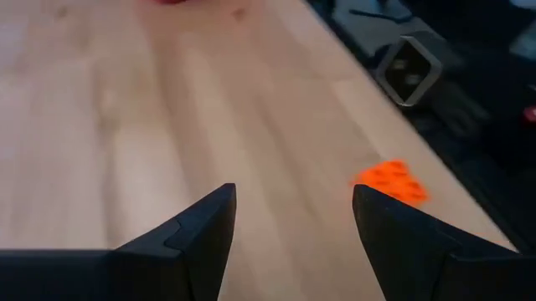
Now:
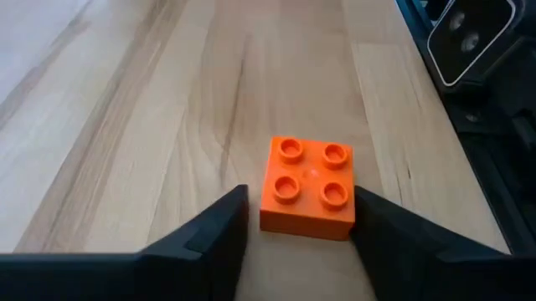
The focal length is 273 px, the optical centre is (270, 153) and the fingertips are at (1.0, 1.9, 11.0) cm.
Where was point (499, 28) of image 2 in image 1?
[429, 74]
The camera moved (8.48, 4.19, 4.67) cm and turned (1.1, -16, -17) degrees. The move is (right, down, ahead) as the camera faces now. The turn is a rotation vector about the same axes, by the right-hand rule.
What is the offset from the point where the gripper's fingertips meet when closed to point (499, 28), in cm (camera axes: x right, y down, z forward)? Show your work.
Same point in image 1: (429, 74)
Lens distortion: small
Without the rotation = (429, 74) rotated by (-1.1, 16, 17) degrees = (575, 136)
Shift in y = 136 − 28 = 108 px
Pixels from centre = 136 − 153 = -17 px
Depth = (focal length × move down − pixels from centre × move ahead) / shift = (273 × 4.19 − (-17) × 4.67) / 108 = (1143.87 − (-79.39)) / 108 = 1223.26 / 108 = 11.3 cm
Right of the camera ≈ 9.6 cm
Down from the camera ≈ -5.3 cm
Offset = (right, down, depth) − fingertips = (9.6, -5.3, 11.3) − (1.0, 1.9, 11.0) = (8.6, -7.2, 0.3) cm
Would the fingertips close on that exact spot? no
